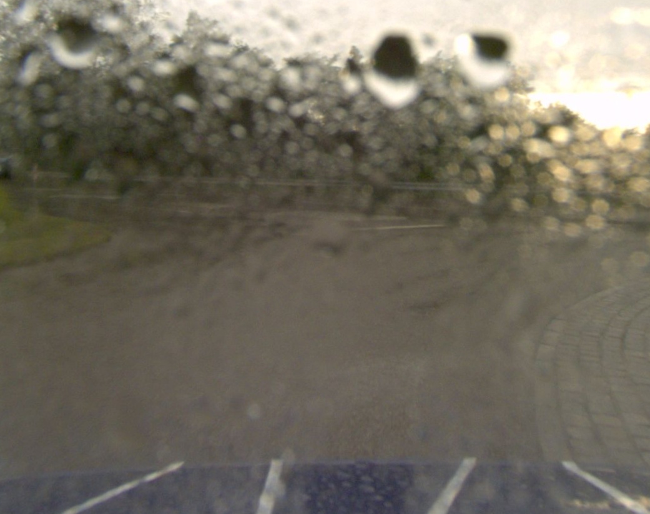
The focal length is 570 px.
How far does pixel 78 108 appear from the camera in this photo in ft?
108

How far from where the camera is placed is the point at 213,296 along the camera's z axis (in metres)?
7.77

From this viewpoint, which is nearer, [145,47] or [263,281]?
[263,281]

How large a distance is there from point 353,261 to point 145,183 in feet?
82.8

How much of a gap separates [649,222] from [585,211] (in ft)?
8.78

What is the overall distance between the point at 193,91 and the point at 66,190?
8.88 metres

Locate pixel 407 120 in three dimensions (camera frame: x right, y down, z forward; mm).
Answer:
(3704, -6315, 26114)

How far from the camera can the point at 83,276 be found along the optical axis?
892 centimetres

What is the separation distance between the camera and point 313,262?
10.6 m

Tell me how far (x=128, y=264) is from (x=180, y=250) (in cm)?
195

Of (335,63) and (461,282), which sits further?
(335,63)

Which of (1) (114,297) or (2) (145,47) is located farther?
(2) (145,47)

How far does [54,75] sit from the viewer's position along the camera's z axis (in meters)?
32.7

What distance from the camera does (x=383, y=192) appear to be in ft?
88.5

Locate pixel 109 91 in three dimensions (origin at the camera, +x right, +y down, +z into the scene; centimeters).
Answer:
(-1411, -1063, 3474)

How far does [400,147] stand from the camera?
87.5 ft

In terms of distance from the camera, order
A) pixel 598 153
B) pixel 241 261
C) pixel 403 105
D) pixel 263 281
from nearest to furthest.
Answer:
pixel 263 281 < pixel 241 261 < pixel 403 105 < pixel 598 153

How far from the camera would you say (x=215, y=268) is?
385 inches

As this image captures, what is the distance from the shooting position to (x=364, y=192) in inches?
1084

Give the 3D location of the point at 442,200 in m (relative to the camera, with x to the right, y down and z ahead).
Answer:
(4.84, -2.46, 24.53)

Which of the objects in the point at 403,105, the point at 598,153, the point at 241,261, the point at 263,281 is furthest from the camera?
the point at 598,153

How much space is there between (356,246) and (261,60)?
24.1 meters

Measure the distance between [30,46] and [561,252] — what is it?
108ft
